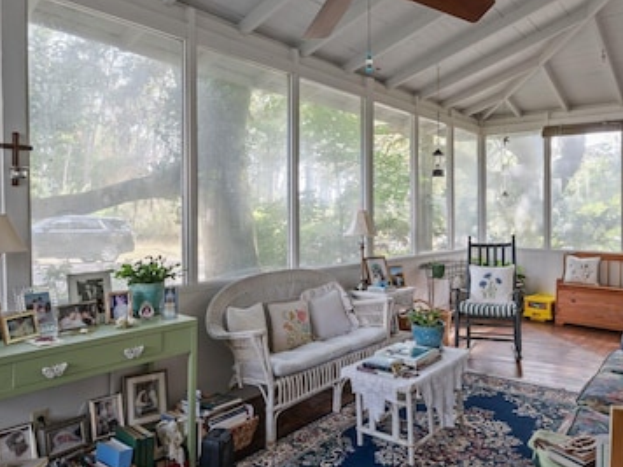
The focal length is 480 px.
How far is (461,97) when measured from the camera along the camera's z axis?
20.0ft

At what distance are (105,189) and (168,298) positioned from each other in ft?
2.61

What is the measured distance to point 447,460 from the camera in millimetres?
2860

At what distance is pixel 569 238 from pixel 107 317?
5.89 meters

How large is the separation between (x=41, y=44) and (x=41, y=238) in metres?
1.10

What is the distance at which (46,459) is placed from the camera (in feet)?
8.46

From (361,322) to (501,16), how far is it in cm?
304

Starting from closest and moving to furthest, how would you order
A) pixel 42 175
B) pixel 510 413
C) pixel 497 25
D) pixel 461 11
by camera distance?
pixel 461 11 → pixel 42 175 → pixel 510 413 → pixel 497 25

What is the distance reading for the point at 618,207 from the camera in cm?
592

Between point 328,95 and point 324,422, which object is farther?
point 328,95

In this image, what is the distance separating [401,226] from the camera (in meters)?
5.73

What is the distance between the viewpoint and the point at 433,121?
6180mm

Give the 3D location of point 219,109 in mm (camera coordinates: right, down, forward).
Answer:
(-690, -972, 3735)

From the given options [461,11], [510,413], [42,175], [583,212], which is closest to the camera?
[461,11]

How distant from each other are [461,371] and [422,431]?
0.45 m

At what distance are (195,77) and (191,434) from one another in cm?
233

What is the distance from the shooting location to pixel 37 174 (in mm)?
2868

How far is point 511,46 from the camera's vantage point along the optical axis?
476cm

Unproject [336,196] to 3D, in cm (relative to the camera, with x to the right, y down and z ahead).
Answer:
(28, -39, 482)

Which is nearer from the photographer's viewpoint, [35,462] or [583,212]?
[35,462]

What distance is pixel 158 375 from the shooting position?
3.20 meters

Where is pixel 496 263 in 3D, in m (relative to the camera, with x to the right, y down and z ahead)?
(2.14, 0.33, 5.42)

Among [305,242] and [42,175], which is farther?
[305,242]
